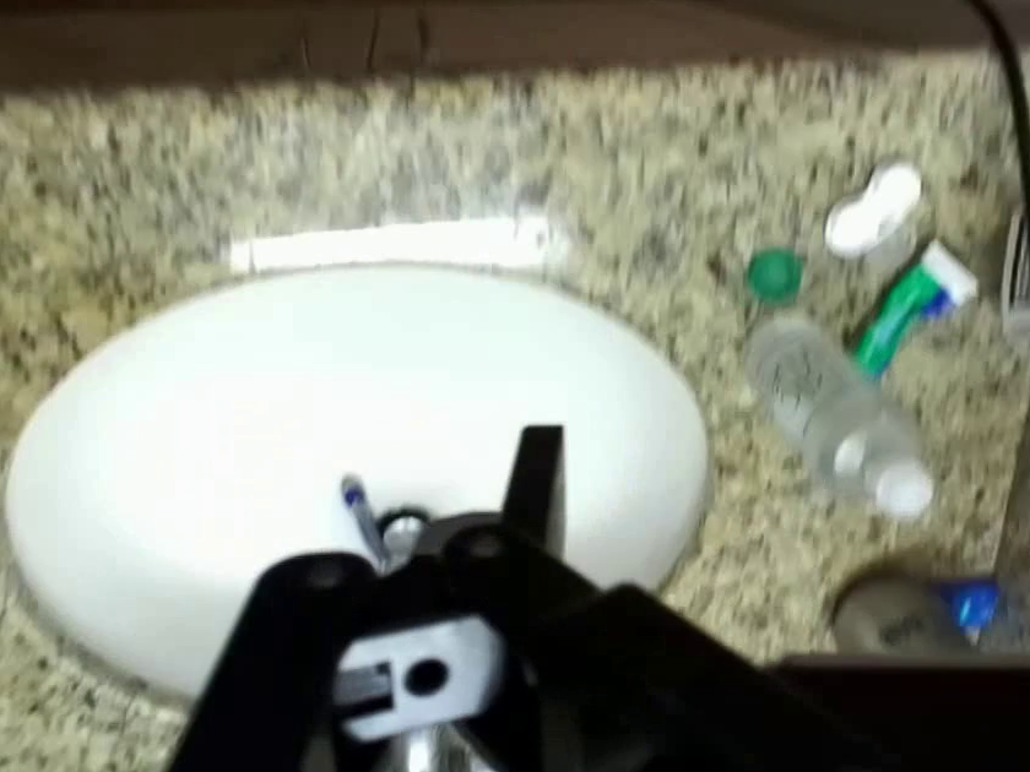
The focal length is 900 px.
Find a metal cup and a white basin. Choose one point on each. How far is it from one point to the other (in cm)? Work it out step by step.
Metal cup: pixel (896, 620), depth ~ 64.5 cm
White basin: pixel (351, 364), depth ~ 53.8 cm
Offset across the image ~ 40.1 cm
Depth offset = 64.5 - 53.8 = 10.7 cm
Straight-line distance = sqrt(offset across the image**2 + depth offset**2) = sqrt(40.1**2 + 10.7**2) = 41.5 cm
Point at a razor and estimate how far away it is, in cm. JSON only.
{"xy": [358, 512], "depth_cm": 56.9}
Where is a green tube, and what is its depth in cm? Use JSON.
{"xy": [900, 310], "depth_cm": 58.6}
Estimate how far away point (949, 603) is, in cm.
68.8
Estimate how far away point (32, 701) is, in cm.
55.4
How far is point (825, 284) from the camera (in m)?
0.58
